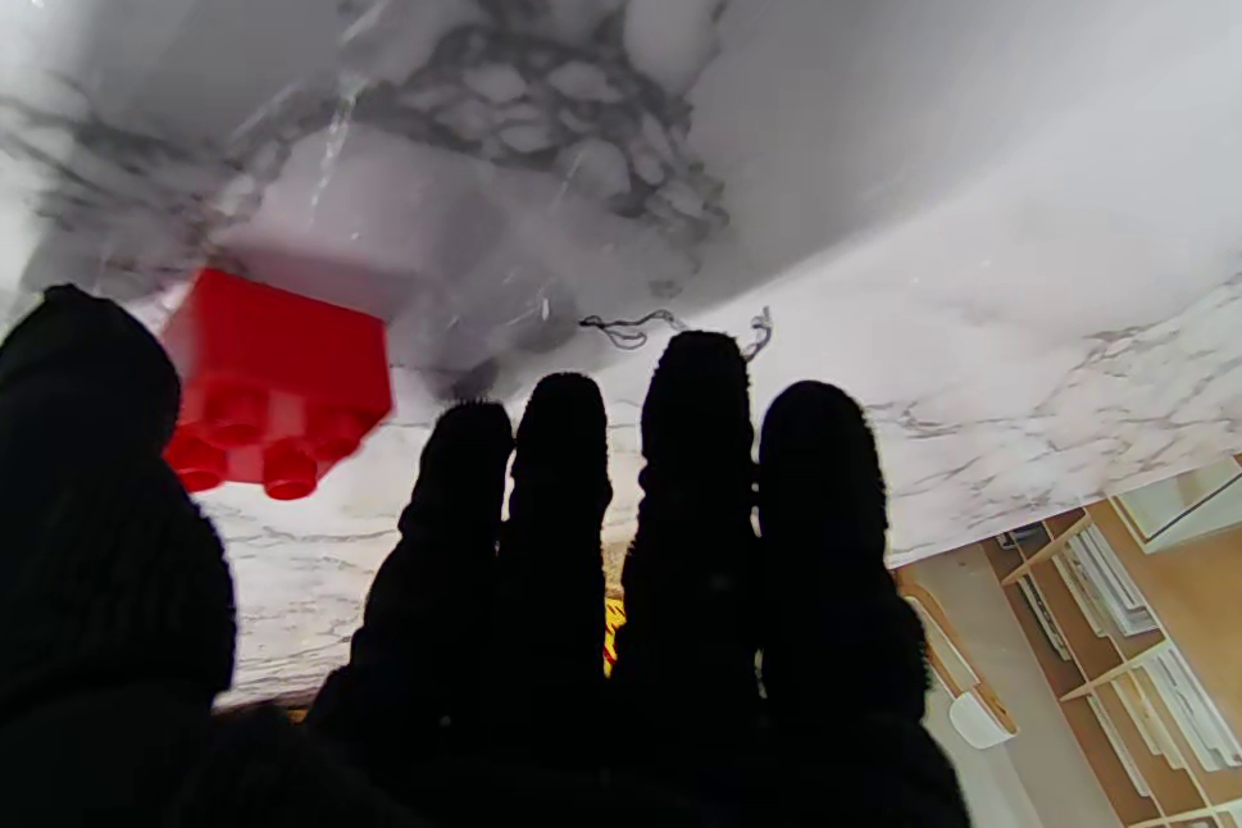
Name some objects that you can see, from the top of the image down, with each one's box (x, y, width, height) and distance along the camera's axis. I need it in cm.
1. red toy building block: [163, 269, 229, 231], 10.1 cm
2. black thread: [579, 306, 195, 55], 14.6 cm

